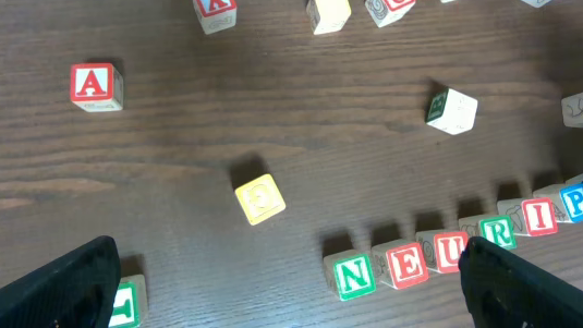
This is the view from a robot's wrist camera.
Operator: If a loop walks image rows from top to bottom, which of the yellow-faced cube near x=260, y=201 or the pale cube near x=454, y=106 does it hit last?
Robot: the yellow-faced cube
Operator: Which arrow key, right or left, moves a cursor on this image from the yellow-faced cube near x=260, y=201 toward the pale cube near x=454, y=106?
Robot: right
Operator: If this photo were rotated 180 degrees, which side of the yellow-faced cube near x=260, y=201 would the pale cube near x=454, y=106 be on: right or left?
Robot: left
Operator: Were the photo printed and hung upside down on a wall, which of the pale cube near x=454, y=106 or the yellow-faced cube near x=260, y=201 would be seen nearer the floor?
Robot: the pale cube
